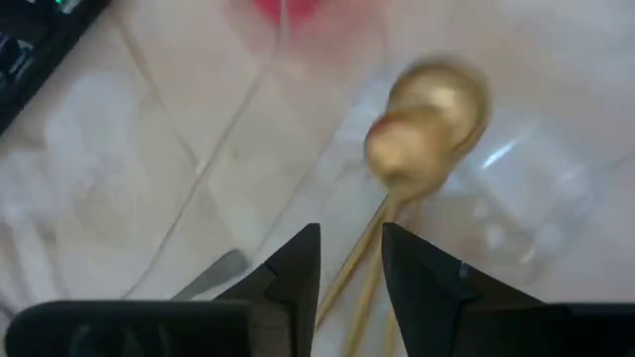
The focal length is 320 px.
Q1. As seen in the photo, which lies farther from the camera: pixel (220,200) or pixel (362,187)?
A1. Pixel (220,200)

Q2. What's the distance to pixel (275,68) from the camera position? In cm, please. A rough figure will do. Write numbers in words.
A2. Twenty-four centimetres

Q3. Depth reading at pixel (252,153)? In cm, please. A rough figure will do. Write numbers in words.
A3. Twenty-four centimetres

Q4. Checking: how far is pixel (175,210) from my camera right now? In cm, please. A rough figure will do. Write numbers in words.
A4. Twenty-six centimetres

